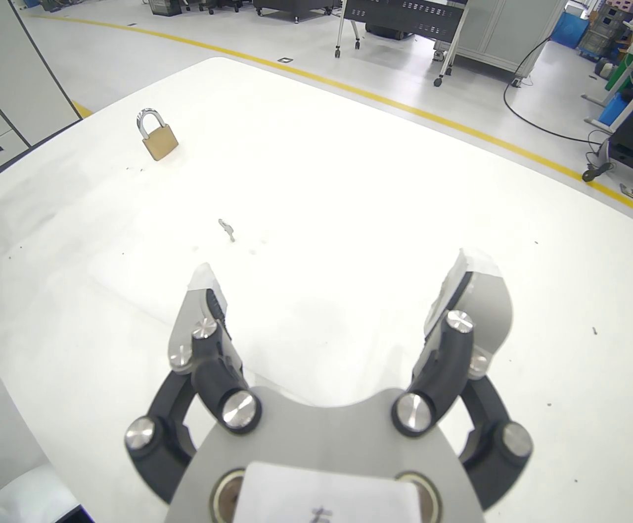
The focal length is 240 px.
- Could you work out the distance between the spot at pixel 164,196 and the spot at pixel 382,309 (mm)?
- My estimate is 312 millimetres.
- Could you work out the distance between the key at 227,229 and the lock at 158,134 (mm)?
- My estimate is 199 millimetres.
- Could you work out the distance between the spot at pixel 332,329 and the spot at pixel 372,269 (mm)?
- My estimate is 80 millimetres.
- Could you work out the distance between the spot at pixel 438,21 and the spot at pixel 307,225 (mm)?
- My estimate is 2651 millimetres.
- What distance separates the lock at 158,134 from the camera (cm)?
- The lock at 158,134 sits about 32.2 centimetres away.
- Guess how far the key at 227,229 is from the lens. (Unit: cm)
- Roughly 26.5 centimetres from the viewpoint.
